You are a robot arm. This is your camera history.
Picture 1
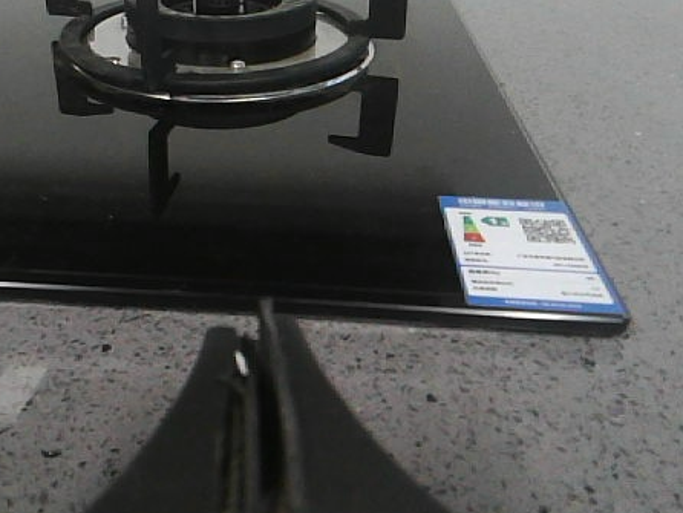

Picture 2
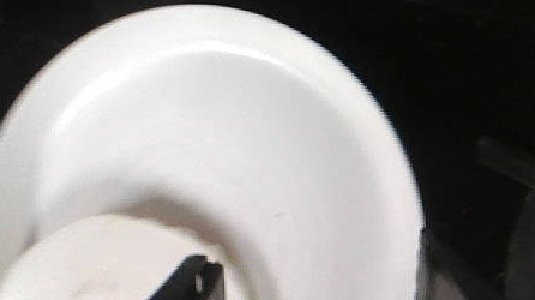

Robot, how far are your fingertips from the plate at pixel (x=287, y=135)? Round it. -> 12 cm
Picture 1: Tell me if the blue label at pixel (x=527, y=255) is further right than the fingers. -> yes
